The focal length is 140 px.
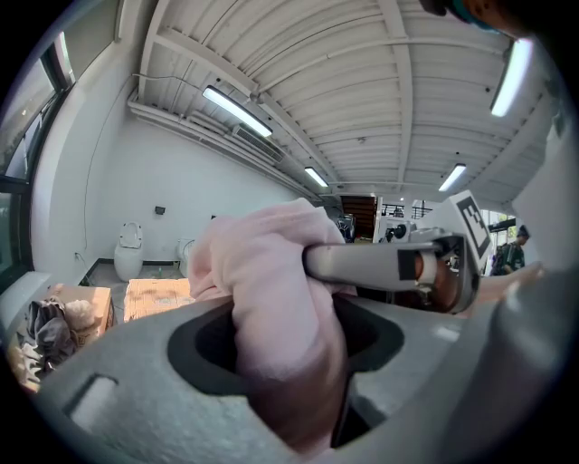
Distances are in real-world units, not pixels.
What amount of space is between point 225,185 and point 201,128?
1.29 m

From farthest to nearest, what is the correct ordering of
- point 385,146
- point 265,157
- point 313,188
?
point 313,188, point 265,157, point 385,146

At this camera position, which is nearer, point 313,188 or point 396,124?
point 396,124

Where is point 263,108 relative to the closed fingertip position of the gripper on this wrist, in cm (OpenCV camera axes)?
(-35.5, -172.5, 139.6)

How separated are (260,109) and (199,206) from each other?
2098 millimetres

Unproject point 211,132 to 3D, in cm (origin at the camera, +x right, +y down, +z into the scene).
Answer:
(-138.4, -172.6, 194.6)

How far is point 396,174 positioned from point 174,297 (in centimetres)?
432.9

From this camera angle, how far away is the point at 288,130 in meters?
1.95

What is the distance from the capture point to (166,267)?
6.375 feet

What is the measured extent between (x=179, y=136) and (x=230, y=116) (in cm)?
104.9

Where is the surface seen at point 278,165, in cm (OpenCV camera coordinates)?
(-30.5, -182.6, 368.1)

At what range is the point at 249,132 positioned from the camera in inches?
84.87

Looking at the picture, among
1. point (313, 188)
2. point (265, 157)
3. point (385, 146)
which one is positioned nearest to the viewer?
point (385, 146)

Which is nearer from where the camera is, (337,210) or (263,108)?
(263,108)

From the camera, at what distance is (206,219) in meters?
2.61

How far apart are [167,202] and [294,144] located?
8.984 ft

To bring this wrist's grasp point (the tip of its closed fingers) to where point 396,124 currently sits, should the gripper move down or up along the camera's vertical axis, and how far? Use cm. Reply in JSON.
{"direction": "up", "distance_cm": 160.4}

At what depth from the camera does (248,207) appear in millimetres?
3399

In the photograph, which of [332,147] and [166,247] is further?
[332,147]

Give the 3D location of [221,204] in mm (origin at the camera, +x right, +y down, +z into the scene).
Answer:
(-1495, -554, 2818)

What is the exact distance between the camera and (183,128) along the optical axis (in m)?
1.64

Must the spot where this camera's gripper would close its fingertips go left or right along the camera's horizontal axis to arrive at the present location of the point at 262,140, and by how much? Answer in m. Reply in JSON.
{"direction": "left", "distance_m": 0.529}

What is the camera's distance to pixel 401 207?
3.78 metres

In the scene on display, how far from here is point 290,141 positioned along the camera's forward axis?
2.57m

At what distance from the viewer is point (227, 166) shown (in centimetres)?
277.9

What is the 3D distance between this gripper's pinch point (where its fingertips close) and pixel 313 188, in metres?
5.23

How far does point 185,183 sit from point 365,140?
11.232 ft
